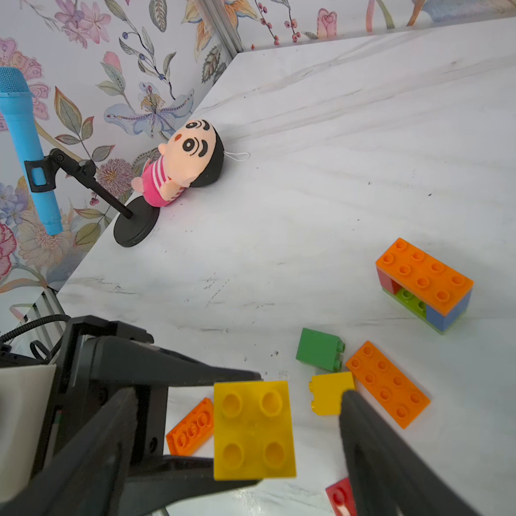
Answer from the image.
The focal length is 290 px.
If a tag for the gripper must sit beside it facing the blue brick @ (436, 319), should it go on the gripper's right or left side?
A: right
B: left
A
Which direction, right or left as seen in the image, should the green brick @ (321, 348) be nudged to get it closer to the blue brick @ (436, 319)?
A: left
B: right
B
To swap the yellow square brick @ (253, 414) and the orange brick @ (396, 393), which way should someone at the camera slide the orange brick @ (396, 393), left or right?
A: right
B: left
B
If I draw an arrow from the orange brick @ (396, 393) to the gripper, does it point left or right?
A: left
B: right
A
